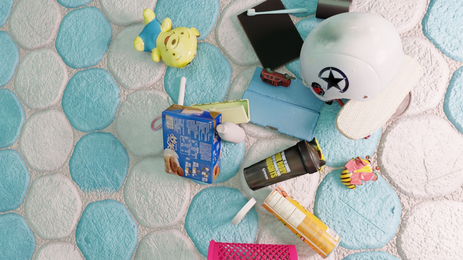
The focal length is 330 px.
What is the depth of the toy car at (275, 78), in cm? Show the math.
Edges: (260, 73), (290, 83)
True span across the view ≈ 9.1 cm
Span in the image = √((290 − 260)² + (83 − 73)²) = 32 px
Depth = focal length × true span / span in the image = 330 × 9.1 / 32 = 93.8 cm
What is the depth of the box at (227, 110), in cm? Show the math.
Edges: (191, 106), (248, 100)
True span across the view ≈ 17.0 cm
Span in the image = √((248 − 191)² + (106 − 100)²) = 57 px
Depth = focal length × true span / span in the image = 330 × 17.0 / 57 = 98.4 cm
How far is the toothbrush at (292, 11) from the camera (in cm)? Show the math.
Edges: (246, 11), (306, 11)
True span across the view ≈ 17.9 cm
Span in the image = 306 − 246 = 60 px
Depth = focal length × true span / span in the image = 330 × 17.9 / 60 = 98.4 cm
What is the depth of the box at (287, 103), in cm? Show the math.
Edges: (244, 90), (319, 116)
True span across the view ≈ 22.9 cm
Span in the image = √((319 − 244)² + (116 − 90)²) = 79 px
Depth = focal length × true span / span in the image = 330 × 22.9 / 79 = 95.7 cm
